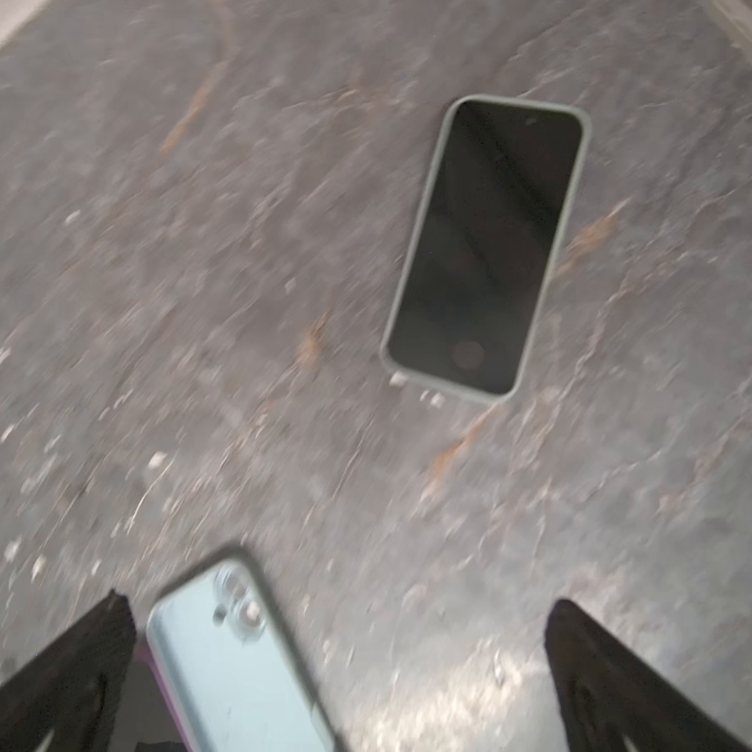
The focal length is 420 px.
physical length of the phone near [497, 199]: 6 in.
